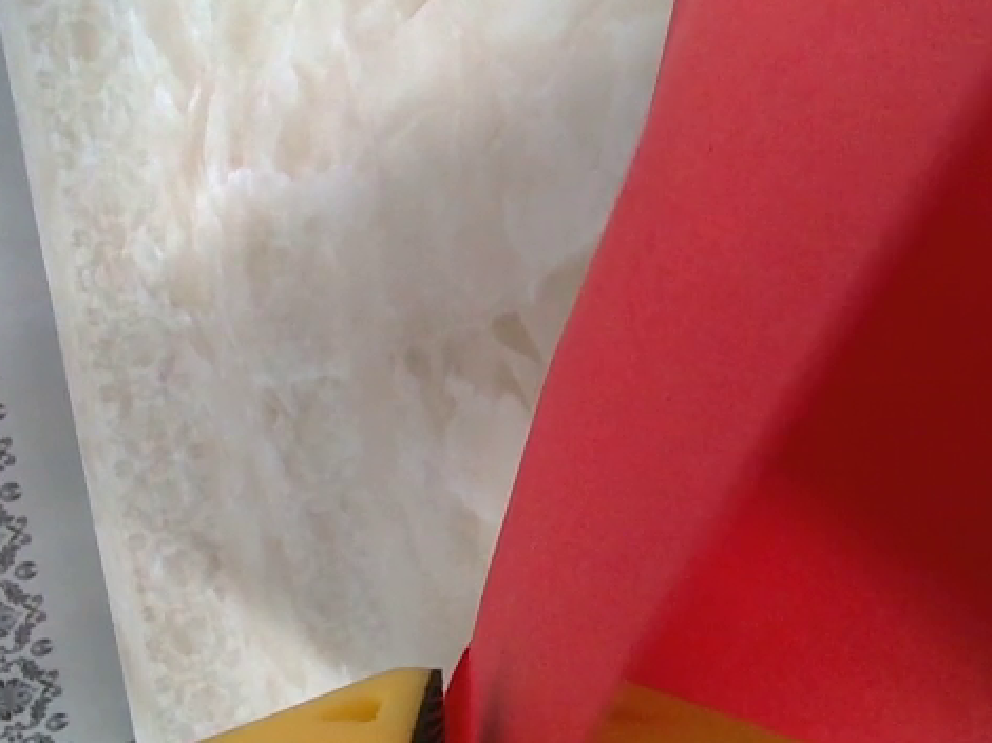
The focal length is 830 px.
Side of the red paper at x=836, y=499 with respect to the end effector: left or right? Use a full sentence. From the hand's current position, the red paper at x=836, y=499 is to the right.
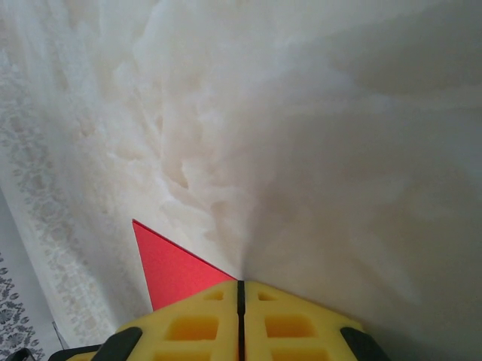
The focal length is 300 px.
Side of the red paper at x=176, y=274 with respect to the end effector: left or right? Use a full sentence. From the hand's current position, the red paper is to the left.
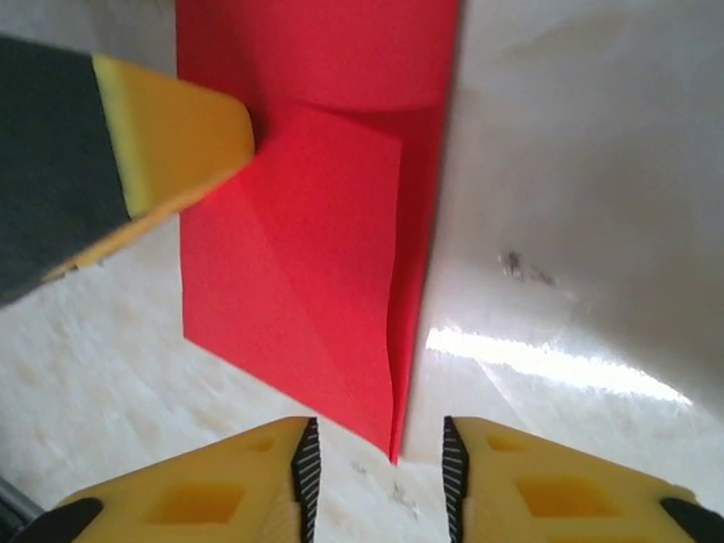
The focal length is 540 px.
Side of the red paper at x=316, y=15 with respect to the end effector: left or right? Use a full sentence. From the hand's current position, the red paper is to the left.
